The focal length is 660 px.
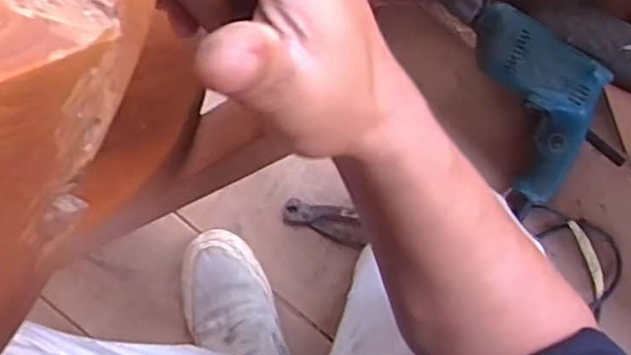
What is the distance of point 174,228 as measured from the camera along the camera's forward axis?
84.9cm

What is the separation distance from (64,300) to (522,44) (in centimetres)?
62.5

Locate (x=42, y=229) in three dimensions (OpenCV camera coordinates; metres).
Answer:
(-0.070, 0.013, 0.181)

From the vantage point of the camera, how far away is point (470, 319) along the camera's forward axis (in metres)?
0.337

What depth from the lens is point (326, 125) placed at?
229 mm

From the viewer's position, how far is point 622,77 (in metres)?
0.703

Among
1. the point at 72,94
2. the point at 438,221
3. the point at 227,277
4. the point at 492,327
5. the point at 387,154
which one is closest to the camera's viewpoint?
the point at 72,94

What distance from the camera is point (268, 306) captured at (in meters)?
0.788

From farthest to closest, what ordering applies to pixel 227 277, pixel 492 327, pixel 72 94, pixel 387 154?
pixel 227 277 > pixel 492 327 > pixel 387 154 > pixel 72 94

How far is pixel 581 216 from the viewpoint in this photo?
2.442 ft

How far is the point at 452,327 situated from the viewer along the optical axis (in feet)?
1.130

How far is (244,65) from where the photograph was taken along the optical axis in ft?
0.561

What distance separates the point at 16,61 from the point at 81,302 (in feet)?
2.541

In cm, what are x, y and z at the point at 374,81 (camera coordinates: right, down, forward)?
(2.3, -3.6, 25.1)

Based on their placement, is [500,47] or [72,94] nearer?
[72,94]

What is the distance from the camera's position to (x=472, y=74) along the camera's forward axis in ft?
2.399

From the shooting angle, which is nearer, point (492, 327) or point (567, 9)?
point (492, 327)

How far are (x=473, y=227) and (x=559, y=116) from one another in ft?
1.466

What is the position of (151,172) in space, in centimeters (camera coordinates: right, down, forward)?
(-9.5, -0.3, 39.9)

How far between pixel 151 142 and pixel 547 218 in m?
0.494

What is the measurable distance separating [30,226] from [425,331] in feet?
0.775

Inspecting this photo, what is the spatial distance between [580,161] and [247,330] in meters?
0.427

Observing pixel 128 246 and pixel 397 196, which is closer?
pixel 397 196
